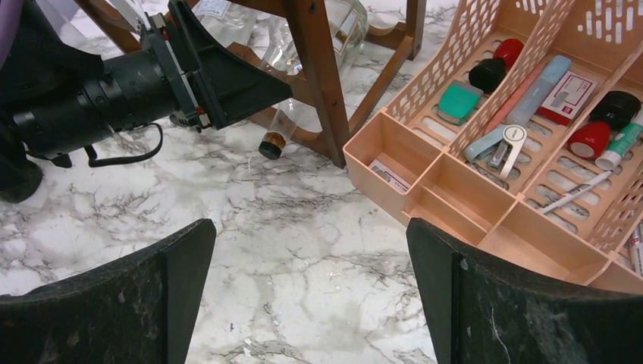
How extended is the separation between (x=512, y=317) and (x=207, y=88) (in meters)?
0.252

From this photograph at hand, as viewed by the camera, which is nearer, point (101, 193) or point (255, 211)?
point (255, 211)

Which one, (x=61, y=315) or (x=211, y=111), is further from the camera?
(x=211, y=111)

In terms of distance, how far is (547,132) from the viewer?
1.325ft

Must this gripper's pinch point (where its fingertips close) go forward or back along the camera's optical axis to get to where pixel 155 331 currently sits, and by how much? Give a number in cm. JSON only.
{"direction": "back", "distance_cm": 5.3}

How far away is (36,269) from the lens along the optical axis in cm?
45.9

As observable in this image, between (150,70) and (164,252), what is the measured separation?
0.191 m

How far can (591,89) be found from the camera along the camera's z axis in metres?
0.397

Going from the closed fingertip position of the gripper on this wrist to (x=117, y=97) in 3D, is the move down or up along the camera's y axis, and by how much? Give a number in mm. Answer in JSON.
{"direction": "up", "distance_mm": 82}

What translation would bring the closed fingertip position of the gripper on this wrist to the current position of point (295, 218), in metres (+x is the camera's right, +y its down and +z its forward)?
(-0.031, 0.024, 0.272)

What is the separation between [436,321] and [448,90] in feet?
1.241

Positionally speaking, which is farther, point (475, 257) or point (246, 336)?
point (246, 336)

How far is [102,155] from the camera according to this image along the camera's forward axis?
525 mm

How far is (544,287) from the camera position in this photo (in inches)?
2.77

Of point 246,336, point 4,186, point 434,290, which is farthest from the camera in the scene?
point 246,336

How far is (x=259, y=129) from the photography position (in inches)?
19.23

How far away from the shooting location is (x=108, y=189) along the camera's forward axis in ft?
1.621

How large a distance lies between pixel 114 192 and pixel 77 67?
32.4cm

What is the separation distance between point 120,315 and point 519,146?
40.6cm

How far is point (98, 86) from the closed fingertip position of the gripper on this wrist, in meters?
0.195

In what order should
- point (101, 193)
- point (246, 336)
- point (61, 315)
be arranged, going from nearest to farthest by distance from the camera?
point (61, 315)
point (246, 336)
point (101, 193)

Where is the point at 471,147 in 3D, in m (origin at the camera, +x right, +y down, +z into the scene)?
(0.176, -0.044, 0.390)

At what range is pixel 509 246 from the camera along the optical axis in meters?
0.341

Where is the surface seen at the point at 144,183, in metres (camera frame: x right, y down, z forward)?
(-0.267, 0.000, 0.487)

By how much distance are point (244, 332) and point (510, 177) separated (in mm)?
361

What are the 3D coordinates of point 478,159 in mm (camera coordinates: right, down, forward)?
(188, -30, 395)

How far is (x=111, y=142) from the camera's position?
0.534m
